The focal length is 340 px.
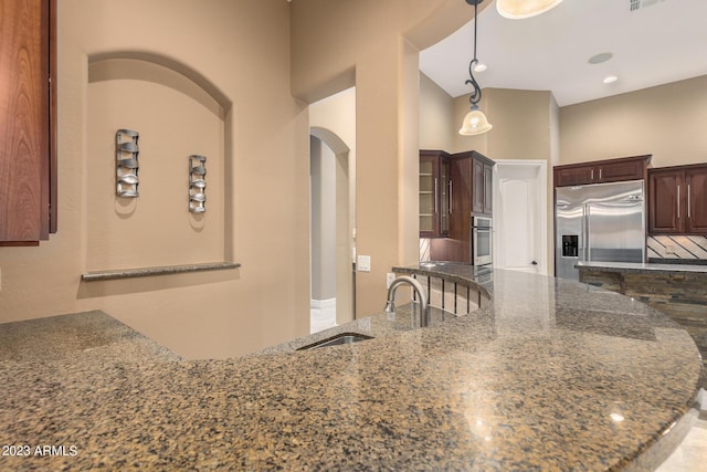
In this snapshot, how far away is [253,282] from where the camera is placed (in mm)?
2539

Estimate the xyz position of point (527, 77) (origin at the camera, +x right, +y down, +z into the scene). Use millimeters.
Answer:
(2497, -2267, 4824)

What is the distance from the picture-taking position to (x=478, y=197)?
4.30 metres

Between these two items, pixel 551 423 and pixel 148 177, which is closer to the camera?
pixel 551 423

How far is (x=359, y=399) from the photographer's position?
18.7 inches

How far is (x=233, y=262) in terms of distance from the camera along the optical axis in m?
2.41

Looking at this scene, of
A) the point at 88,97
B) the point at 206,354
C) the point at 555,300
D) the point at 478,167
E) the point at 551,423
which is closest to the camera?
the point at 551,423

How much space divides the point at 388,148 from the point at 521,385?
1.81 metres

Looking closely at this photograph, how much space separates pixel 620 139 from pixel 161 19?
6314mm

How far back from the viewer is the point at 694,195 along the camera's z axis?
459cm

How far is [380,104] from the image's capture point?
220cm

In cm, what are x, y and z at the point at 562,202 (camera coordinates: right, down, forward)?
(325, -51, 521)

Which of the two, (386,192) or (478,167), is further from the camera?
(478,167)

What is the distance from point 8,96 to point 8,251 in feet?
2.55

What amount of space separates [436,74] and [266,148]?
3228 mm

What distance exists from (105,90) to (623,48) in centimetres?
535

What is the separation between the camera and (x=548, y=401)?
0.46 meters

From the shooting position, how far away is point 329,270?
5906mm

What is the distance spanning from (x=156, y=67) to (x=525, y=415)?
2591 millimetres

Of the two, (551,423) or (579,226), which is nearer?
(551,423)

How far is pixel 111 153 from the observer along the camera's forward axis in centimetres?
194

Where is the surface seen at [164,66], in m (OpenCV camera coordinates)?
(-1.22, -1.09, 2.16)

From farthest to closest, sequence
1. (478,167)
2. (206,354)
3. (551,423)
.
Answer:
(478,167), (206,354), (551,423)
